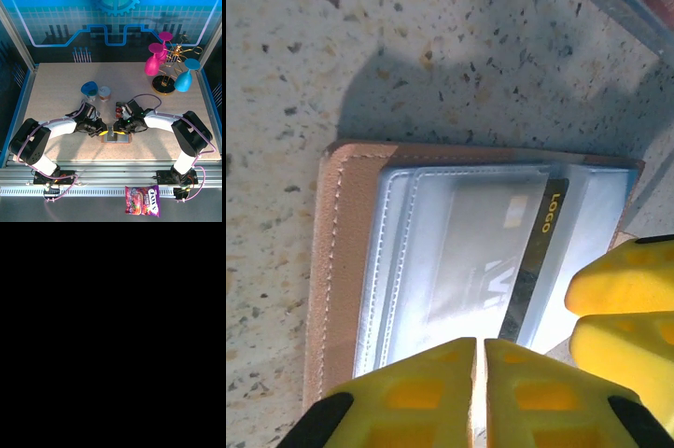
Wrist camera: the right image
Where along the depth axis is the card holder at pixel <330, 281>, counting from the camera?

8.6 centimeters

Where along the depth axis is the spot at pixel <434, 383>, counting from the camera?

6.9 centimeters

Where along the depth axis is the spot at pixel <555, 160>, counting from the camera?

12.4 centimeters

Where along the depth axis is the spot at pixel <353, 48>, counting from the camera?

7.3 centimeters

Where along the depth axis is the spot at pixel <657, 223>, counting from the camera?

24.9 centimeters

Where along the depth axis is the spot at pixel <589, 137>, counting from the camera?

14.2 centimeters

